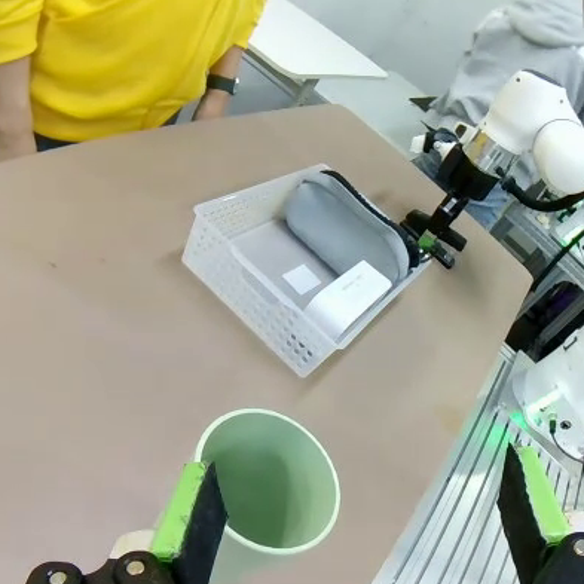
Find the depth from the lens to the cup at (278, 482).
34.4 centimeters
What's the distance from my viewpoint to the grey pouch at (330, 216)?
70.3 centimeters
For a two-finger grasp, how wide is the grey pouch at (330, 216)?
9.8 centimeters
